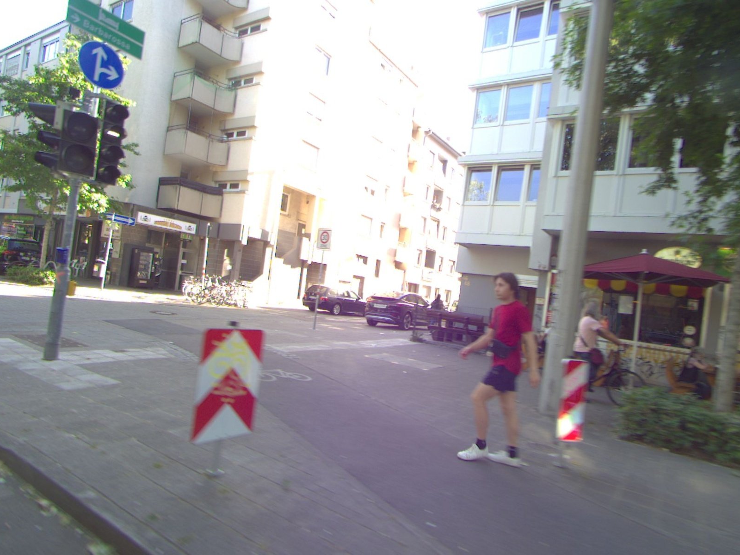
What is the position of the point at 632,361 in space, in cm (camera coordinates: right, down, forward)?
(644, 200, 1100)

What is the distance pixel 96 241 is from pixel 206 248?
19.0ft

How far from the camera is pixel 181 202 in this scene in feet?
75.3

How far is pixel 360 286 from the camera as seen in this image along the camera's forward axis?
107 ft

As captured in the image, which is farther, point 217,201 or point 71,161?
point 217,201

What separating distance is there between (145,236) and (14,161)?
6959 mm

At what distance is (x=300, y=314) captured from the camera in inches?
852

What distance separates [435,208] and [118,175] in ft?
118

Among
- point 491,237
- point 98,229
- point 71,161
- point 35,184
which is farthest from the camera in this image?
point 98,229

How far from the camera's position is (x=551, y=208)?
1141 centimetres

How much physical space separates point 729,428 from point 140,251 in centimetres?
2328

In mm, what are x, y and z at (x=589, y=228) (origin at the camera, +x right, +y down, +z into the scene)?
(3153, -681, 6509)

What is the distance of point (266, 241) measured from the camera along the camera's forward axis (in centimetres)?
2503

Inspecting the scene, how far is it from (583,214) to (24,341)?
8714mm

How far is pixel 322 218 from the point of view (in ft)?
96.1

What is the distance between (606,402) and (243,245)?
19160 millimetres

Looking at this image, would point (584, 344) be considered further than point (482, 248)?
No

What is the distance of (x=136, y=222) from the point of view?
829 inches

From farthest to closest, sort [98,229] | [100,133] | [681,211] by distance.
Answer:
1. [98,229]
2. [681,211]
3. [100,133]

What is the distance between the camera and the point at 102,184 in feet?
20.8

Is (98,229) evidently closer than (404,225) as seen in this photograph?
Yes

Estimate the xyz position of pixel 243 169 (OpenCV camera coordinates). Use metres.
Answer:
(-6.43, -5.32, 23.62)

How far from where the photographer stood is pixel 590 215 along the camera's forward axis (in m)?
6.49
